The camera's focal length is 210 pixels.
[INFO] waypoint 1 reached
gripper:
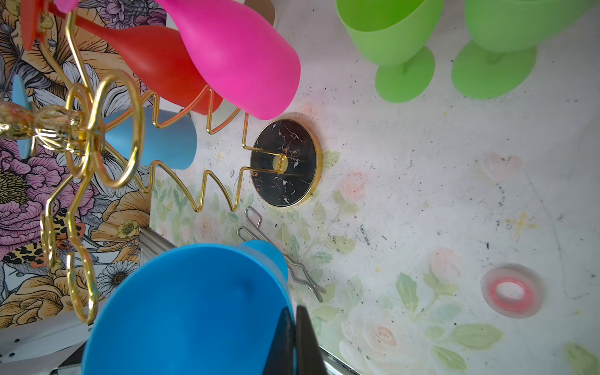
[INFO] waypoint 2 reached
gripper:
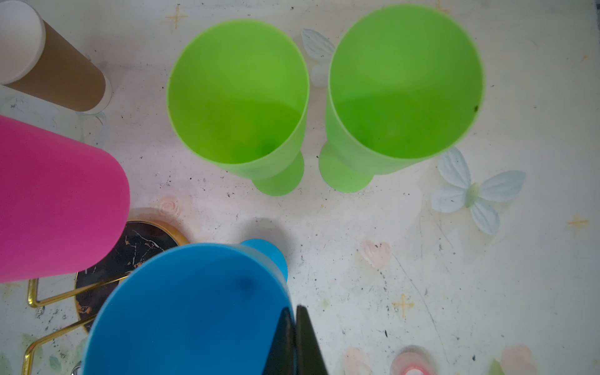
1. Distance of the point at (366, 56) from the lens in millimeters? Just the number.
142
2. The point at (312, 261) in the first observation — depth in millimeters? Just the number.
388
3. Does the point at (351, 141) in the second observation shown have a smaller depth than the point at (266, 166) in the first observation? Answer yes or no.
yes
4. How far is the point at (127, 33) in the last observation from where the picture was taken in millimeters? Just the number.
317
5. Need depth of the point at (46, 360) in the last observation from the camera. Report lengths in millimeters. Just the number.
282
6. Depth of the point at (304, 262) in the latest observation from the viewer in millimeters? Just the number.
270
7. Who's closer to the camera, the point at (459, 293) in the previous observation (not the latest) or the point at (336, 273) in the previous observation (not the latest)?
point at (459, 293) in the previous observation (not the latest)
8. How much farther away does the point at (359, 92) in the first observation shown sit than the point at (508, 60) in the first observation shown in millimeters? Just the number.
90
